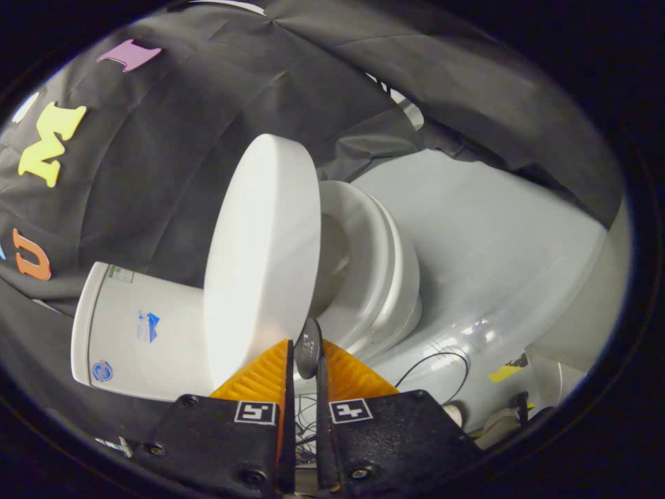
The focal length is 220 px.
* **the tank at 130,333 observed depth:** 279 millimeters
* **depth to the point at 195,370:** 344 millimeters
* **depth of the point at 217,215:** 882 millimeters
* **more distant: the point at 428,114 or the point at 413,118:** The point at 413,118
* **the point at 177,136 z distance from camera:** 560 millimeters
